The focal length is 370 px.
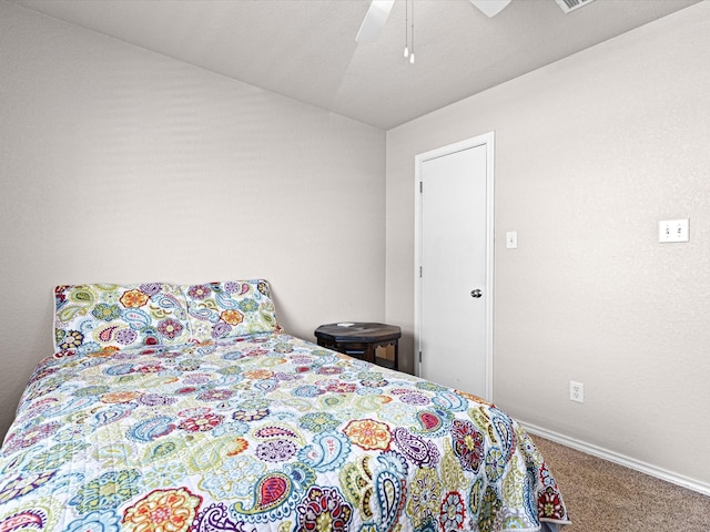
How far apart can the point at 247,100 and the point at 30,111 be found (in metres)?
1.22

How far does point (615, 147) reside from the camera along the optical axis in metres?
2.10

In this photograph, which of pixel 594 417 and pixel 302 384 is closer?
pixel 302 384

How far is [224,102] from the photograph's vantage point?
8.23ft

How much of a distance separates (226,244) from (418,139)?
72.1 inches

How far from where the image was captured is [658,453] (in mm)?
1935

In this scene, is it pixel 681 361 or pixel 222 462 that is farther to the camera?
pixel 681 361

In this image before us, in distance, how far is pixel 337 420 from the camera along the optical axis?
3.44 ft

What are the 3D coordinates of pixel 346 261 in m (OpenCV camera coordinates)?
(-0.07, -0.04, 3.21)

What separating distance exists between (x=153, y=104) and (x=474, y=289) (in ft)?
8.03

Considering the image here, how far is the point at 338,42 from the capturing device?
84.0 inches

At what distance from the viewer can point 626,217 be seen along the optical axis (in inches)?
80.9

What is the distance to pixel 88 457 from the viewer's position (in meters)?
0.85

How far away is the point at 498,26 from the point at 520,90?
638 mm

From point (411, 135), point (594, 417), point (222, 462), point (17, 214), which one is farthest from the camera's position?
point (411, 135)

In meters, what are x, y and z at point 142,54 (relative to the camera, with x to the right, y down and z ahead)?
(-1.25, -1.24, 2.20)

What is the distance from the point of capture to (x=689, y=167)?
1.85 metres

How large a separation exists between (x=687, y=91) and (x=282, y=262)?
253 centimetres

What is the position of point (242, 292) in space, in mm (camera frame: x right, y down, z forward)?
(-728, 169, 2418)

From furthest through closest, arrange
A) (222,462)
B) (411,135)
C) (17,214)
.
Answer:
1. (411,135)
2. (17,214)
3. (222,462)

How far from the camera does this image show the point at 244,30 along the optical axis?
2037 millimetres

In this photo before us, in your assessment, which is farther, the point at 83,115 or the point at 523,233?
the point at 523,233

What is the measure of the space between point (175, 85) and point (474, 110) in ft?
6.73
